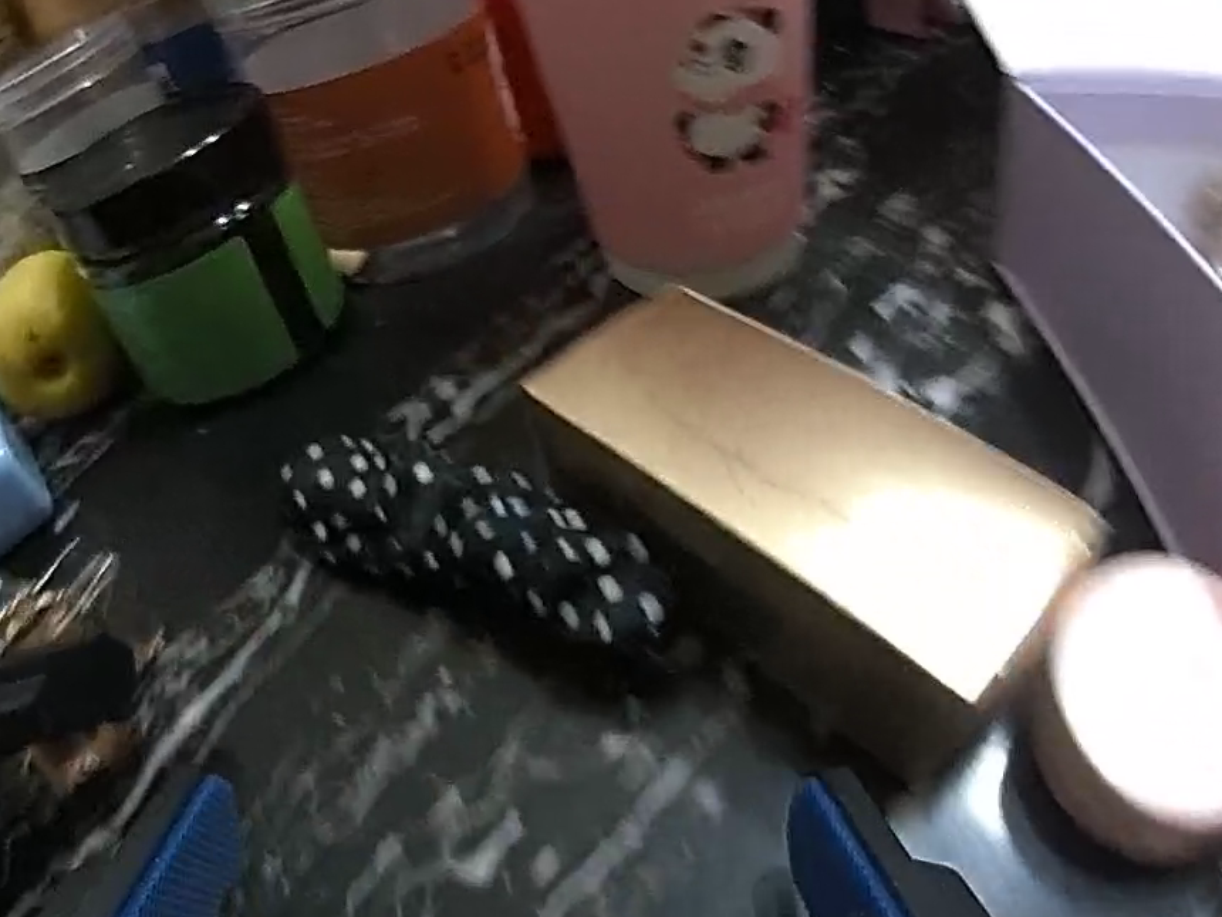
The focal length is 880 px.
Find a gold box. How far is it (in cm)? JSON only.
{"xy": [883, 556], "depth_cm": 12.3}
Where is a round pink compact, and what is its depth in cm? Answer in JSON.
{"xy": [1167, 735], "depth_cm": 10.6}
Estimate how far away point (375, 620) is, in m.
0.188
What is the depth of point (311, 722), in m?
0.174
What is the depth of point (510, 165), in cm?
26.6
